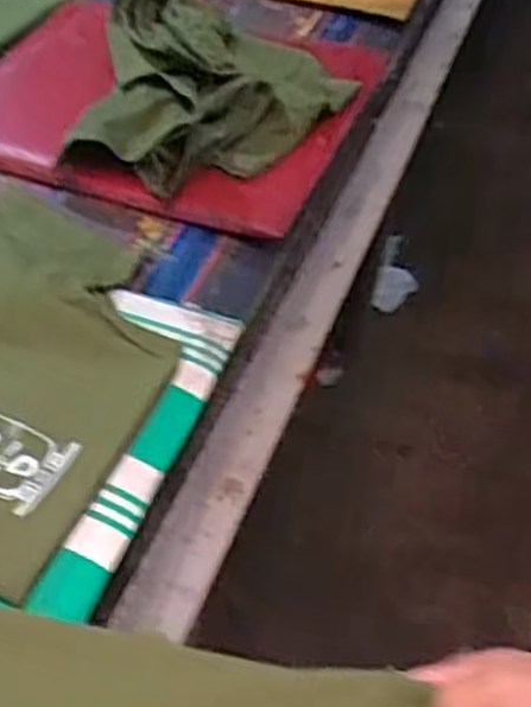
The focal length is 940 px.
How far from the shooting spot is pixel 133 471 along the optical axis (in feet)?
2.17

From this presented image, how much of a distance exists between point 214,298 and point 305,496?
3.318 feet

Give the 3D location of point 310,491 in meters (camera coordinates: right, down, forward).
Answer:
(0.084, 0.260, 1.755)

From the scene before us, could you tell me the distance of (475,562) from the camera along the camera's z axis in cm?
182.0

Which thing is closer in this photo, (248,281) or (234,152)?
(248,281)

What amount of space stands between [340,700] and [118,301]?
1.317ft

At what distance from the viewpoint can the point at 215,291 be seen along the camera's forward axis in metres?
0.82

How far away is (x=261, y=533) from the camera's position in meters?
1.88

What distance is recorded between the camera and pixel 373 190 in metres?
1.05

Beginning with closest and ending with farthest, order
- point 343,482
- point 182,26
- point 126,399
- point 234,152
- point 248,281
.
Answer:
1. point 126,399
2. point 248,281
3. point 234,152
4. point 182,26
5. point 343,482

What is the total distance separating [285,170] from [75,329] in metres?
0.35

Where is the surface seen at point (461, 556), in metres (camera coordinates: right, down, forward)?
(0.375, 0.391, 1.809)

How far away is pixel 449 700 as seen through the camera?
0.48 meters

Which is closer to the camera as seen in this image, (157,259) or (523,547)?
(157,259)

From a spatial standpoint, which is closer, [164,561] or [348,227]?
[164,561]

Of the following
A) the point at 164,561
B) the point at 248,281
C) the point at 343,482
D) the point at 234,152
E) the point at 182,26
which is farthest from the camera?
the point at 343,482

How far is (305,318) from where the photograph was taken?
2.742 feet

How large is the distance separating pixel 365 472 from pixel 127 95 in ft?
2.95

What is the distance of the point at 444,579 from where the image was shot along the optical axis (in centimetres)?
184.5

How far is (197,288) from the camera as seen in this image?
819mm

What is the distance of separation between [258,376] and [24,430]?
204mm

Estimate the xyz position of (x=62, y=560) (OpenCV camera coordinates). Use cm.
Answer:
(-13.3, 13.6, 60.1)

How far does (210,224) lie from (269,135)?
141 mm
